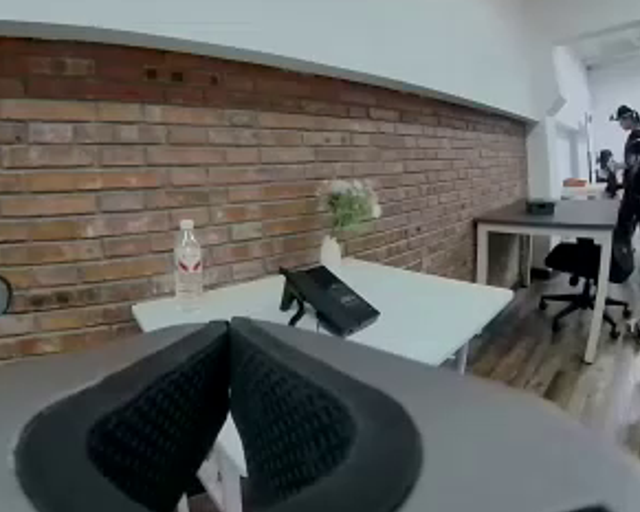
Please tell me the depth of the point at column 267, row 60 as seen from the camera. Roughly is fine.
Roughly 86 cm.

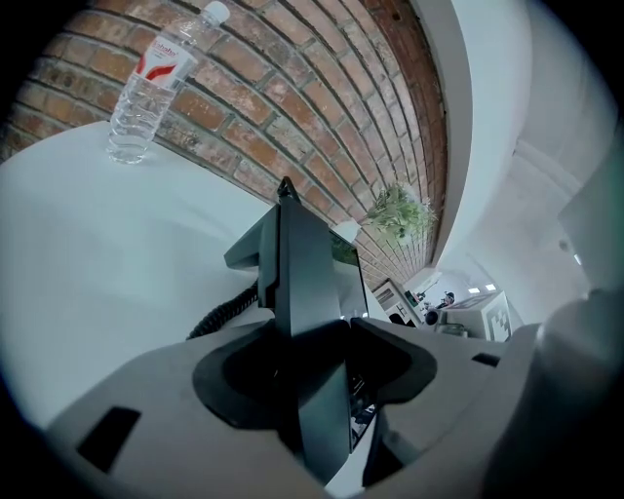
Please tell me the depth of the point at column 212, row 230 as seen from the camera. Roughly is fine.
Roughly 17 cm.

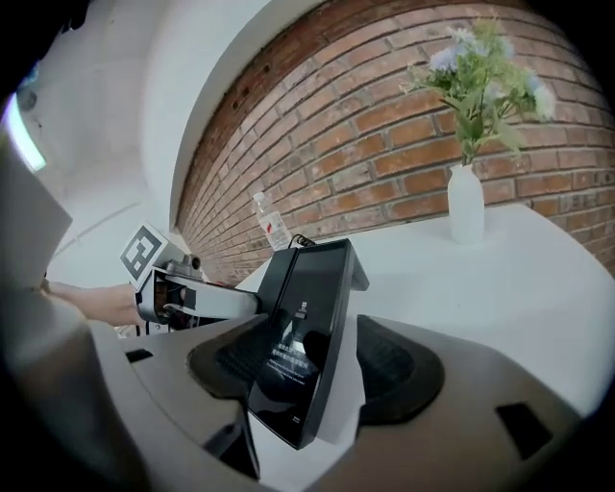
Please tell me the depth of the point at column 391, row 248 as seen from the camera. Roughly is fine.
Roughly 28 cm.

